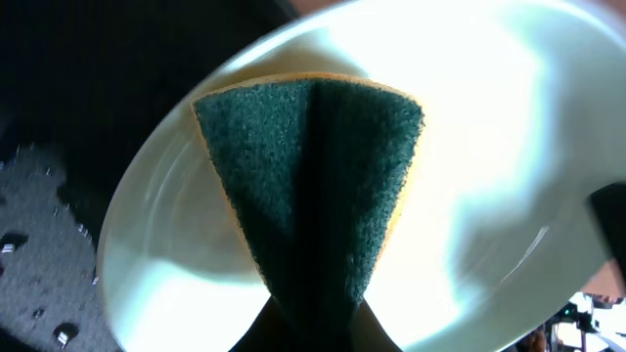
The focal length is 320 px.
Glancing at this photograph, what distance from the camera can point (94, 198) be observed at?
0.203 meters

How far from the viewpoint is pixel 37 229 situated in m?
0.179

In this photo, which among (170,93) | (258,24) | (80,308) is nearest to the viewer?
(80,308)

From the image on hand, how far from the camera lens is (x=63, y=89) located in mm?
192

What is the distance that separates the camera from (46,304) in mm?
180

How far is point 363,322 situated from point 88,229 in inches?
8.03

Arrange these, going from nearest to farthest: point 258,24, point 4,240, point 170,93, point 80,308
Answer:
point 4,240 → point 80,308 → point 170,93 → point 258,24

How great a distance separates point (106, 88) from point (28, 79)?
0.039 meters

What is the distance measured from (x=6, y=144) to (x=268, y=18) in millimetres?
240

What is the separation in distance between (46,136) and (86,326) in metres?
0.118

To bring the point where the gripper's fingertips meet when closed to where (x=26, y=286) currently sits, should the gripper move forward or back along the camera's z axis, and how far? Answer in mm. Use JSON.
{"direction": "forward", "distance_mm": 79}

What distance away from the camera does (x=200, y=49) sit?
26.5 cm

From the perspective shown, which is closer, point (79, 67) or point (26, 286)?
point (26, 286)

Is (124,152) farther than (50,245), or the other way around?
(124,152)

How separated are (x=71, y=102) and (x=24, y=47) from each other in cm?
3.5

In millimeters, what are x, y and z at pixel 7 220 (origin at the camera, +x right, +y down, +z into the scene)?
(-166, 24, 170)

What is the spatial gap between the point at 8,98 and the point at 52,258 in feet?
0.305

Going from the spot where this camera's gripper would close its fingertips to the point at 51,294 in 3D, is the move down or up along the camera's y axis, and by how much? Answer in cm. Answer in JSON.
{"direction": "down", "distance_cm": 3.5}

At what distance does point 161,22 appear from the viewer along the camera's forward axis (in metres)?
0.241

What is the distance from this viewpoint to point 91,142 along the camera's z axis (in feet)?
0.665

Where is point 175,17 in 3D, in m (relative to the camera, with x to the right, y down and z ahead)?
(-0.111, -0.126, 0.249)

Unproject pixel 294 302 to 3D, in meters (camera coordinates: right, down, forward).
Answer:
(-0.004, 0.024, 0.060)

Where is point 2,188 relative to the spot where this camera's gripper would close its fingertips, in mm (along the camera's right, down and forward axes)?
(-167, -27, 73)

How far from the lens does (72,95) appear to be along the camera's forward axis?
0.196m

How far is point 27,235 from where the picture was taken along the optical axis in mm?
176

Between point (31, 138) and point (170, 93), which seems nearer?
point (31, 138)

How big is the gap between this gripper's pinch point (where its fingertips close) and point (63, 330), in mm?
182
